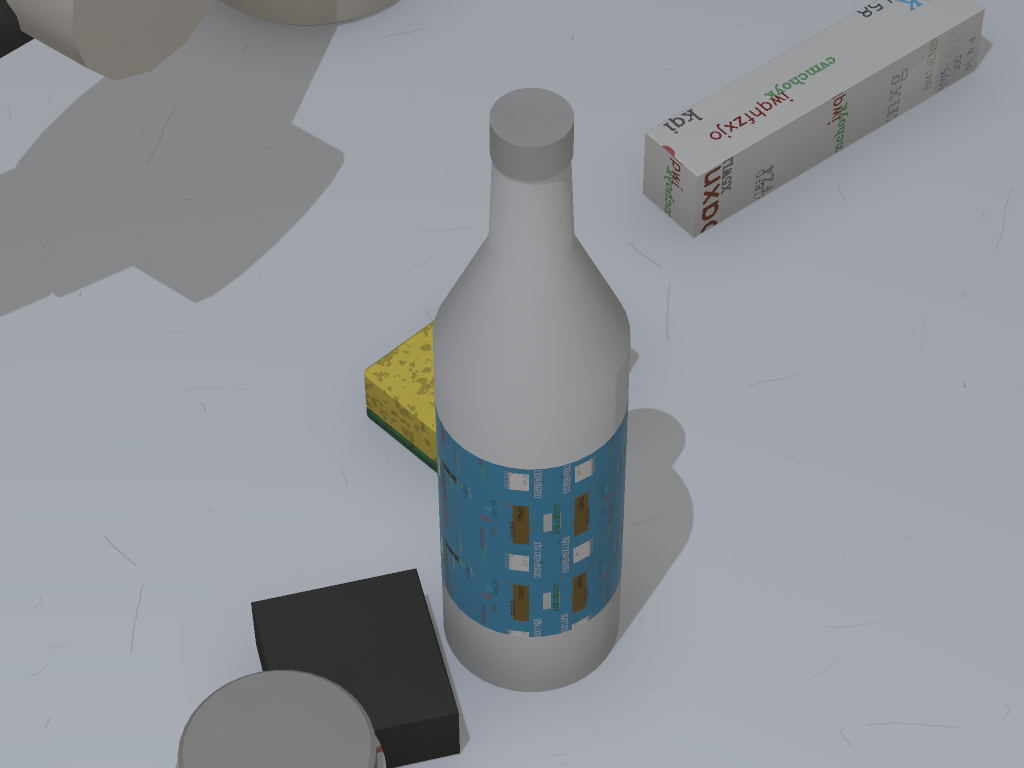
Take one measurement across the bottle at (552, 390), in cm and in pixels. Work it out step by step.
Physical size: about 7.4 cm
Edges: (435, 390), (628, 390)
Apparent size = 628 - 435 = 193 px
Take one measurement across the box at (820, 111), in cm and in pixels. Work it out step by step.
Physical size: about 5.6 cm
Edges: (785, 52), (842, 148)
Apparent size = sqrt((842 - 785)^2 + (148 - 52)^2) = 112 px
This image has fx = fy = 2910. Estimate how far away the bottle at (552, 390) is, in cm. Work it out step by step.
Depth = focal length * physical size / apparent size = 2910 * 7.4 / 193 = 111.6 cm
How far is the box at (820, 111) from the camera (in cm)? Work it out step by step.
Depth = focal length * physical size / apparent size = 2910 * 5.6 / 112 = 145.5 cm
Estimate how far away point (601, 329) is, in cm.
109.1
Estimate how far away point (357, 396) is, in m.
1.338
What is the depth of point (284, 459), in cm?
131.4
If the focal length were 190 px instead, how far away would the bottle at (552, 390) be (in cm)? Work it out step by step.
Depth = focal length * physical size / apparent size = 190 * 7.4 / 193 = 7.3 cm
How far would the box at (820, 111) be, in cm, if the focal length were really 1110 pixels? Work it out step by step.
Depth = focal length * physical size / apparent size = 1110 * 5.6 / 112 = 55.5 cm
